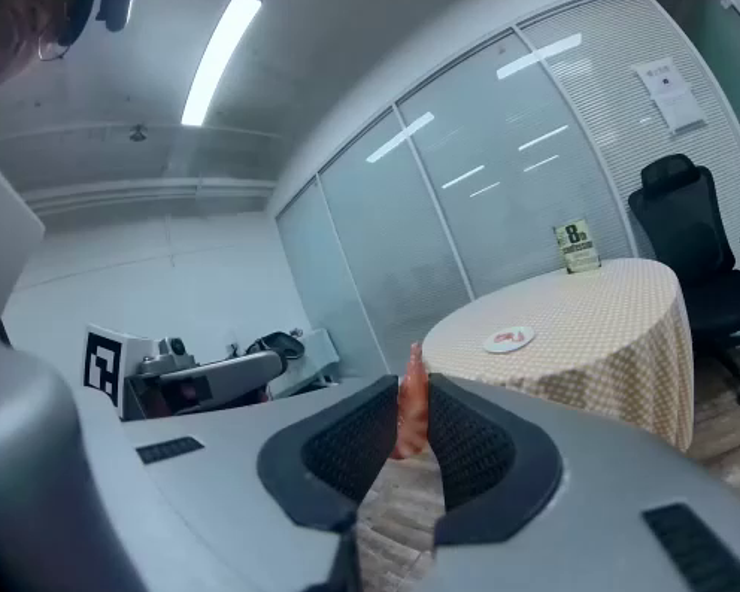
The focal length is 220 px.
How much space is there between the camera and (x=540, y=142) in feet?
2.972

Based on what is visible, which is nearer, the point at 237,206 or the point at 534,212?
the point at 534,212

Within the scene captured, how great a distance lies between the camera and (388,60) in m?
1.329

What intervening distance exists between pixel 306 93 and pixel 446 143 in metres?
1.889

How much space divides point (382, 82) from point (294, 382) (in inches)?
118.18

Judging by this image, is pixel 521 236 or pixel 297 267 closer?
pixel 521 236

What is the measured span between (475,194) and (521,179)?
0.318 meters

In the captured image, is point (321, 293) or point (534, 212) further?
point (321, 293)

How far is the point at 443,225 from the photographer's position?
1.487 metres

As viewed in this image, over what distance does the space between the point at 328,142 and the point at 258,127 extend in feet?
4.274

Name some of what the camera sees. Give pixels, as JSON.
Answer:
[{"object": "orange shrimp", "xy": [414, 400]}]

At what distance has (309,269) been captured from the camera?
8.756ft

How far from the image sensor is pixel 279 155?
2.541 metres

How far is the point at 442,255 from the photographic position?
1559mm

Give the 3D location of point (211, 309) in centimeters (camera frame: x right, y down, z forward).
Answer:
(-183.0, 19.2, 243.0)

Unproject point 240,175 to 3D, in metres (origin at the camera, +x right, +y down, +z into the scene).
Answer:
(-1.822, -1.569, 2.688)

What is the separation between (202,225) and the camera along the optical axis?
251.4 cm

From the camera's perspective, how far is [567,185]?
892 millimetres
